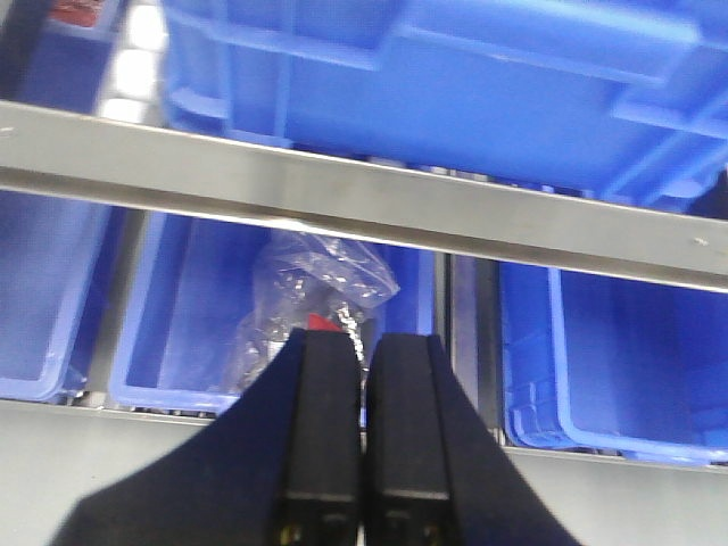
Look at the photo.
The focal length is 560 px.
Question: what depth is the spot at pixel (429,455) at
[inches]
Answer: 3.2 inches

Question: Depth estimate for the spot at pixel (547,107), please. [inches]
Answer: 11.2 inches

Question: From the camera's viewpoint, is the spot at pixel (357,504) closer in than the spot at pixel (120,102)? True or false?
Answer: True

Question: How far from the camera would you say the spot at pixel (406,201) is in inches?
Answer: 12.4 inches

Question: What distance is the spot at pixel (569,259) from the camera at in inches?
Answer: 13.1 inches

